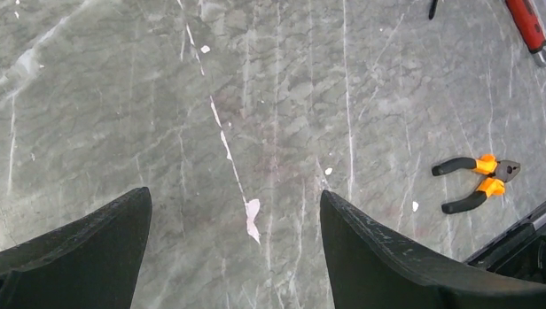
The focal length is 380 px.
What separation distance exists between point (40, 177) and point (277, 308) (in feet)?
0.606

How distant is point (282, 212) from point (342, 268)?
18.2 cm

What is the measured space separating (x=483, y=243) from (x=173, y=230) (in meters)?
0.339

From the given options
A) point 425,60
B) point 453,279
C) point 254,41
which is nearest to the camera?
point 453,279

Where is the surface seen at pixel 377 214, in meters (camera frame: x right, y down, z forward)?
(0.093, 0.054, 0.349)

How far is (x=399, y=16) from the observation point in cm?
42.1

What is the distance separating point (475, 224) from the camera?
0.419 metres

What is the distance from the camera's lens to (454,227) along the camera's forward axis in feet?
1.315

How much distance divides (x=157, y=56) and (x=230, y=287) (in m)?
0.172

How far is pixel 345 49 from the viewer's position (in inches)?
14.52

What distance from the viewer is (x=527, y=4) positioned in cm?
54.3

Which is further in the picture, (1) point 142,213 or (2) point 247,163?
(2) point 247,163

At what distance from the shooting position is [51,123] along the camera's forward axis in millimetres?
226

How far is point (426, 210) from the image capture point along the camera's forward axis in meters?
0.384

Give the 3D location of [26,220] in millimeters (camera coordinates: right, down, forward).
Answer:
(-142, 38, 211)

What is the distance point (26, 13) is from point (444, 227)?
40.0cm

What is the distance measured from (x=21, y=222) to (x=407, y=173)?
0.324m

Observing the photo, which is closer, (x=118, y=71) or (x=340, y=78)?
(x=118, y=71)

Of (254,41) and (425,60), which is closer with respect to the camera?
(254,41)

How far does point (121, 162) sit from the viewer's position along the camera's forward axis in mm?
244

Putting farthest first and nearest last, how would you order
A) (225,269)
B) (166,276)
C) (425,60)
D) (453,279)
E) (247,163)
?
(425,60)
(247,163)
(225,269)
(166,276)
(453,279)

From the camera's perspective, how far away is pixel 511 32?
0.540 meters

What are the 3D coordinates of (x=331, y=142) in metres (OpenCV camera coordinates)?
(0.051, -0.011, 0.338)
